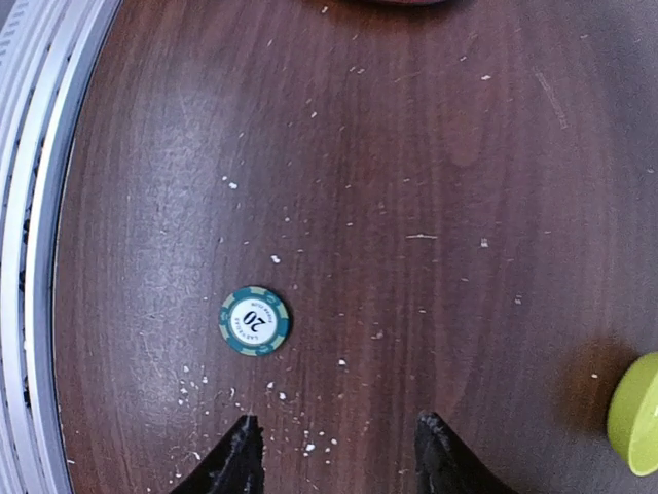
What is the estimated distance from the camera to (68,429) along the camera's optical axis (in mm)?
180

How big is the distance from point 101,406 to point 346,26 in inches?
12.31

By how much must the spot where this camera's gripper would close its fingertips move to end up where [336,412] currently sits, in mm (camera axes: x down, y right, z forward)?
(48, 0, 106)

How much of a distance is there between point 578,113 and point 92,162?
370 mm

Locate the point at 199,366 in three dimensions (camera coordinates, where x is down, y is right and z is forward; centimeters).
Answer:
(7.4, -8.1, 19.2)

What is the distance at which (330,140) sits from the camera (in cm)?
20.6

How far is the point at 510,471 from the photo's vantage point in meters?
0.206

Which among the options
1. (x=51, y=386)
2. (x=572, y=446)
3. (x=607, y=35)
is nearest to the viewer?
(x=51, y=386)

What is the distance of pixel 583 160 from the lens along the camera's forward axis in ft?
0.731

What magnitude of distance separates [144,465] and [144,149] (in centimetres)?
21.5

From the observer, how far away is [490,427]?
206mm

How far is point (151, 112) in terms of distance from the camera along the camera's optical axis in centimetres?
19.7

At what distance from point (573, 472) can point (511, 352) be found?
0.156 meters

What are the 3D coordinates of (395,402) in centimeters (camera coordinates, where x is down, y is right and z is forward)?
(9.9, 3.8, 20.1)

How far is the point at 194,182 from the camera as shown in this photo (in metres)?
0.197

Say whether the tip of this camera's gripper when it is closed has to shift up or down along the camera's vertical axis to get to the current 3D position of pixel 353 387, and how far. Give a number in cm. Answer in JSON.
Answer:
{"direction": "down", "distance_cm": 3.2}

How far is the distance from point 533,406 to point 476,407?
0.051 m

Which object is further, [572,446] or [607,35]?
[607,35]

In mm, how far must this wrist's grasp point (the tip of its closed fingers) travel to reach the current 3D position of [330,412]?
116

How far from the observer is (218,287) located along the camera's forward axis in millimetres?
196

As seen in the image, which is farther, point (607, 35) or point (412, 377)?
point (607, 35)

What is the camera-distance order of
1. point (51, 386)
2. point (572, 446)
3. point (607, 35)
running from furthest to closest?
1. point (607, 35)
2. point (572, 446)
3. point (51, 386)

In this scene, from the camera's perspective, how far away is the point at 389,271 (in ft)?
0.672

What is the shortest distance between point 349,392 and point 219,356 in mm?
81

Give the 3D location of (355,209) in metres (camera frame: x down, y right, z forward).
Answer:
(-0.021, 0.012, 0.205)

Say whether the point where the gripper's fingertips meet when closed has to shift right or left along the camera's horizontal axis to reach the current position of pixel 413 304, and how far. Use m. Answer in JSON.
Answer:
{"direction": "right", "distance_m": 0.046}
